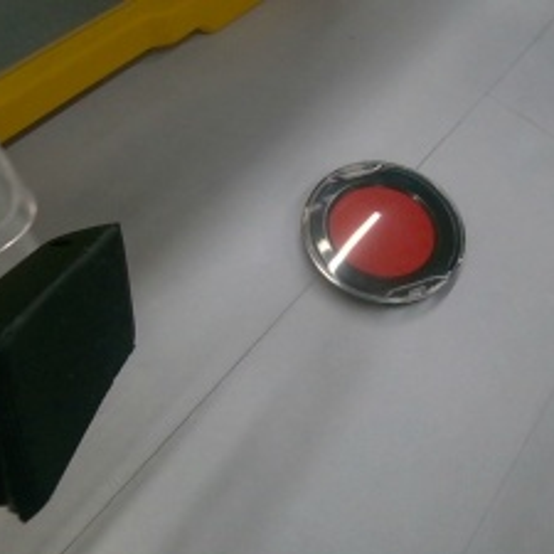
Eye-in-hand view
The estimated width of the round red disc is 41 mm.
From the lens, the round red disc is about 203 mm away.
